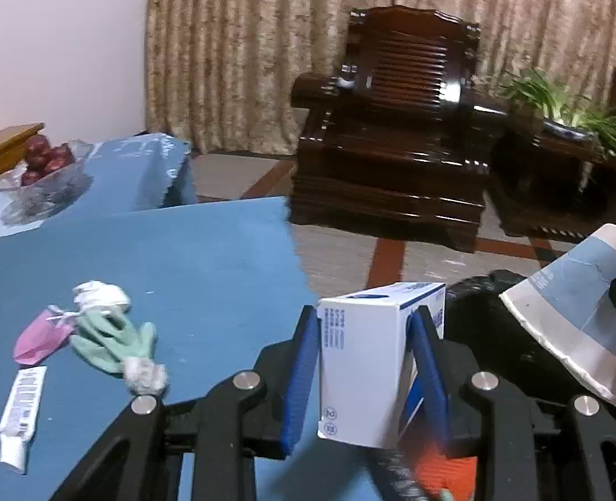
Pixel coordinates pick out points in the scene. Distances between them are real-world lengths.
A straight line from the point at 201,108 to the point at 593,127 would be 2.40 m long.
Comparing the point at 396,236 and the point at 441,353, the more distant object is the point at 396,236.
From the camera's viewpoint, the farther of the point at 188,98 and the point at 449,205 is the point at 188,98.
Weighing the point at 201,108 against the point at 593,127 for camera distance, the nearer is the point at 593,127.
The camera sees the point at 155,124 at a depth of 2.39 m.
